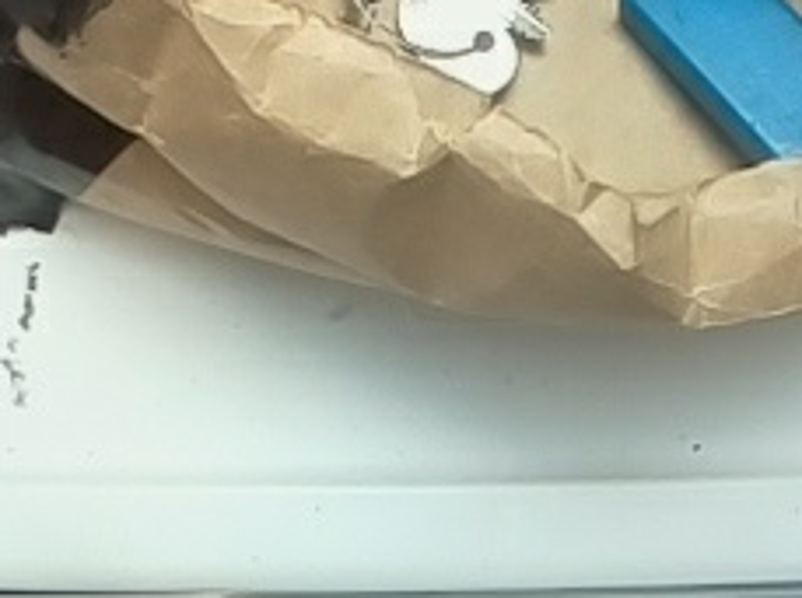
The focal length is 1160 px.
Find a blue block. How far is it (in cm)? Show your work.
Position in the image: (712, 22)
Opposite edges: (695, 99), (792, 8)
Span in pixels = sqrt((792 - 695)^2 + (99 - 8)^2) = 133 px
Real span: about 3.2 cm
Distance from the camera = focal length * real span / span in pixels = 1160 * 3.2 / 133 = 27.9 cm
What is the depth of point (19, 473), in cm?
29.2
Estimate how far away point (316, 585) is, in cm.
28.7
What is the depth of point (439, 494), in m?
0.29
